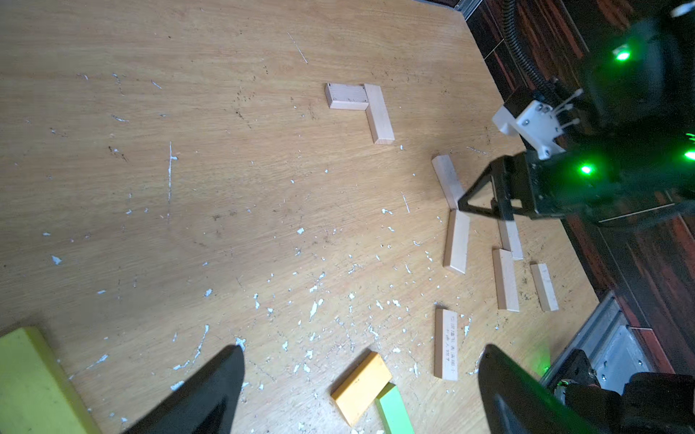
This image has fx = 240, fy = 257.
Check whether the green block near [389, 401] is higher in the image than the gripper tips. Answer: No.
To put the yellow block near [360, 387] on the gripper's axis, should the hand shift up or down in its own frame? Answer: Move the gripper down.
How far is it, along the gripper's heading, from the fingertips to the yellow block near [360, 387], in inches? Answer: Around 3.4 in forward.
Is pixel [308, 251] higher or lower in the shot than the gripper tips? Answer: In the shot, pixel [308, 251] appears higher than the gripper tips.
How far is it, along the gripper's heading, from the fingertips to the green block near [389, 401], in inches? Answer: Around 3.4 in forward.
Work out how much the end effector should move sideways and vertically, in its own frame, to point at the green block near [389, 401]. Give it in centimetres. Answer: It's 3.5 cm right and 18.8 cm down.
